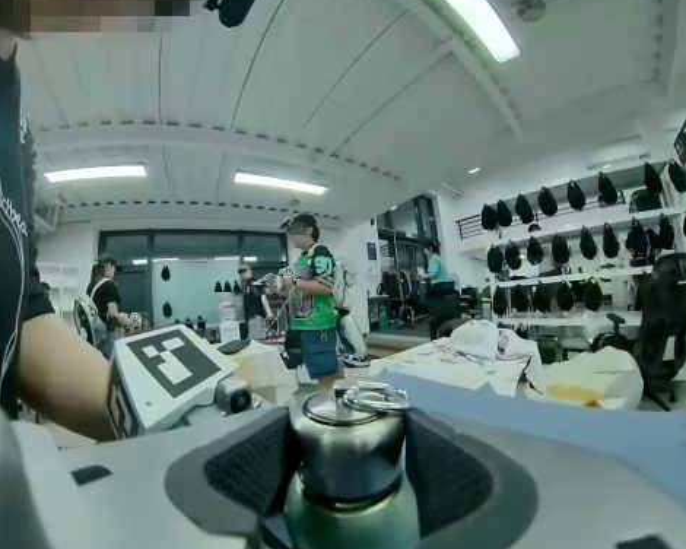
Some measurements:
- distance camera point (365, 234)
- roughly 5353 mm
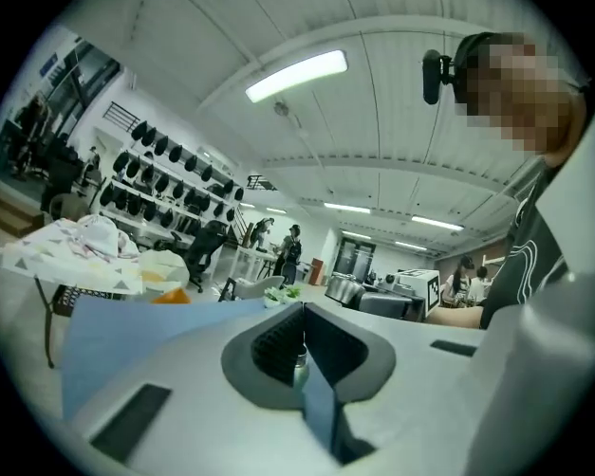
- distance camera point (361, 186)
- roughly 2990 mm
